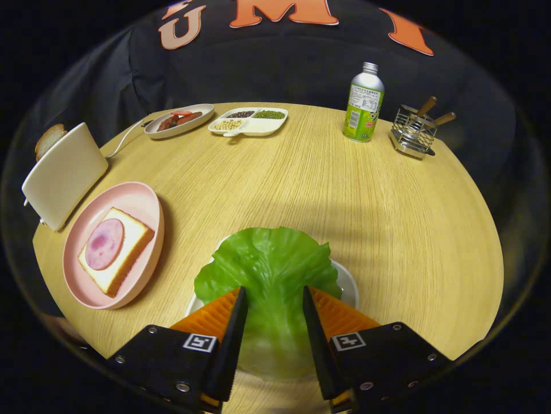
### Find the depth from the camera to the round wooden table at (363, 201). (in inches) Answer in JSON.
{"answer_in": 9.0}

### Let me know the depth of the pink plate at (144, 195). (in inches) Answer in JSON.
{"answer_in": 8.7}

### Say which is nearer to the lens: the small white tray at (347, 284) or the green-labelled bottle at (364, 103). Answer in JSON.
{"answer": "small white tray"}

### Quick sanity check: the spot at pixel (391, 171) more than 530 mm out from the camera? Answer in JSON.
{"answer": false}

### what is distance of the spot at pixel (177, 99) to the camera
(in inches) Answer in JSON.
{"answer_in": 28.6}

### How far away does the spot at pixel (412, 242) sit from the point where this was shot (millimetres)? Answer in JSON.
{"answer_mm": 184}

